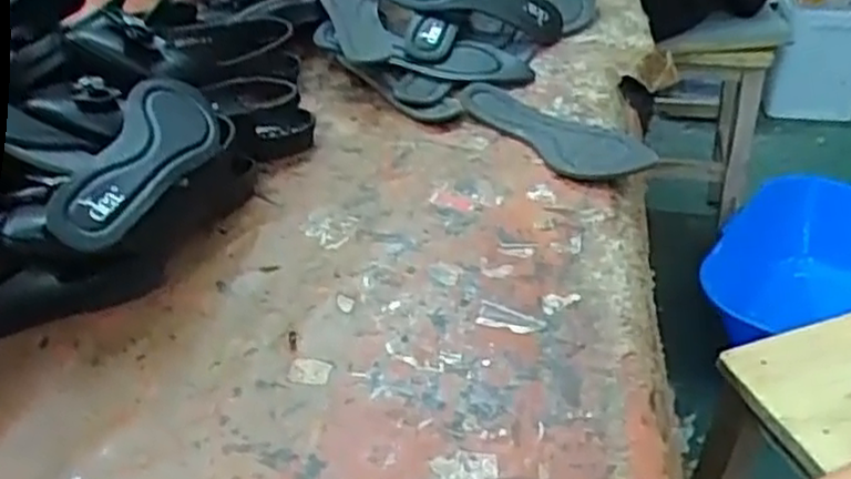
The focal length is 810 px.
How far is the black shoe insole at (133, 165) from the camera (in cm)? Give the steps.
Edges: (50, 232), (202, 96)
True size: about 15.8 cm
Size in pixels = sqrt((202 - 50)^2 + (232 - 96)^2) = 204 px
Depth = focal length * true size / size in pixels = 810 * 15.8 / 204 = 62.7 cm
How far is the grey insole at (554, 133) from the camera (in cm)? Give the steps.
Edges: (459, 94), (654, 165)
True size: about 19.8 cm
Size in pixels = sqrt((654 - 459)^2 + (165 - 94)^2) = 208 px
Depth = focal length * true size / size in pixels = 810 * 19.8 / 208 = 77.1 cm
